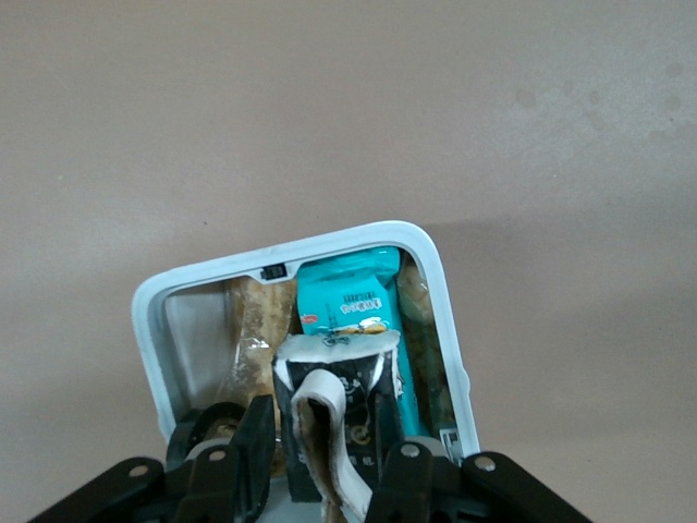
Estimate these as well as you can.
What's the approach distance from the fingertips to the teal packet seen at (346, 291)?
Estimated 3.9 centimetres.
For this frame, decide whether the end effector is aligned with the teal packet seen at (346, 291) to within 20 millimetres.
no
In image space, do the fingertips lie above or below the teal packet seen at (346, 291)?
In the camera image, the fingertips are below the teal packet seen at (346, 291).
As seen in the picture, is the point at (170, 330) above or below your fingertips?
The point at (170, 330) appears above the fingertips in the picture.
